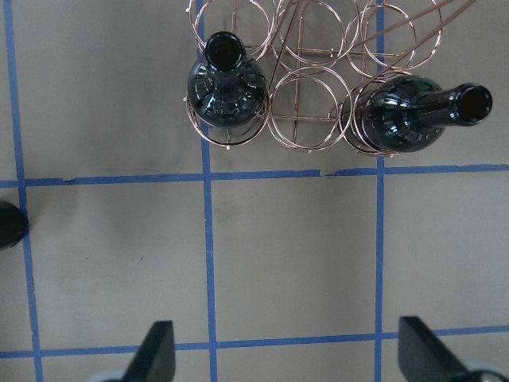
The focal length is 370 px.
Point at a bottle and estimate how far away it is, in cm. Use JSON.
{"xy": [227, 87], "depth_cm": 28.5}
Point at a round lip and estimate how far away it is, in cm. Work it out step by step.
Location: (225, 37)
Endpoints: (224, 31), (224, 70)
Size in the image = 70 - 31 = 39 px
Physical size ≈ 2.5 cm
Distance from the camera = focal length · physical size / size in the image = 370 · 2.5 / 39 = 23.7 cm
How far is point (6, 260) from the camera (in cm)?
49.6
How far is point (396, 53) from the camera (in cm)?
49.3
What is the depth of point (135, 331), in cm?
51.5
